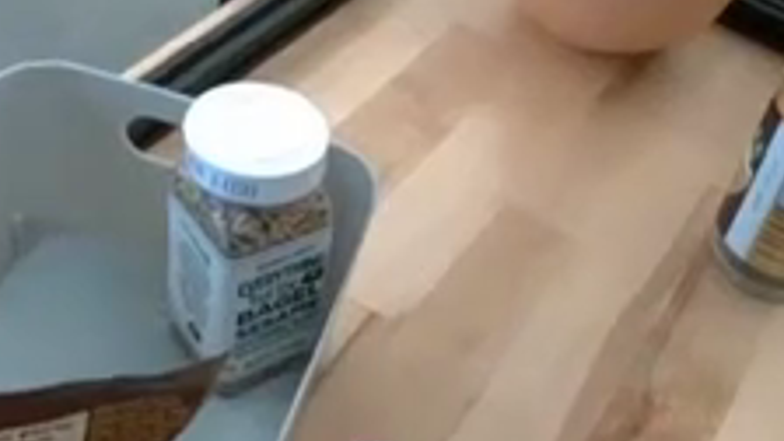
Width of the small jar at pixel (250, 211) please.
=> 2.0 in
